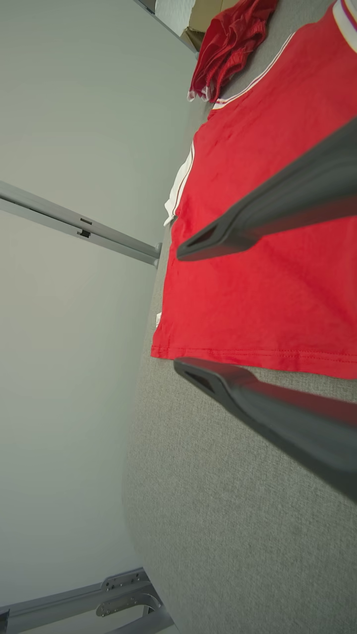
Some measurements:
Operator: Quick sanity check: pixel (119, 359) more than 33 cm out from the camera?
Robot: Yes
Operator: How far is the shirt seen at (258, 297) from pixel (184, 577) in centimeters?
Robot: 29.9 cm
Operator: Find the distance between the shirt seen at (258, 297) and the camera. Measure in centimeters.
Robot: 23.8 cm
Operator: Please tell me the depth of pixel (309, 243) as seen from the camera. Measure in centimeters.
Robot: 20.8 cm
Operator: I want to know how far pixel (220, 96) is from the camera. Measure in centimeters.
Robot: 39.6 cm
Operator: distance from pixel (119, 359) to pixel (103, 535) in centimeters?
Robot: 41.8 cm
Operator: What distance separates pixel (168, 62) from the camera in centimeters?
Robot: 87.4 cm
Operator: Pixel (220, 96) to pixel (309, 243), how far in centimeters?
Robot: 36.1 cm
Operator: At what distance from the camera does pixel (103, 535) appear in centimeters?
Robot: 55.7 cm
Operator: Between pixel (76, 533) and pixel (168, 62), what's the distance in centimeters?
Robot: 149.9 cm
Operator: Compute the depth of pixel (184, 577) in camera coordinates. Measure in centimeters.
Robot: 24.0 cm
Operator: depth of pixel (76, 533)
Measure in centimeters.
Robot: 52.6 cm
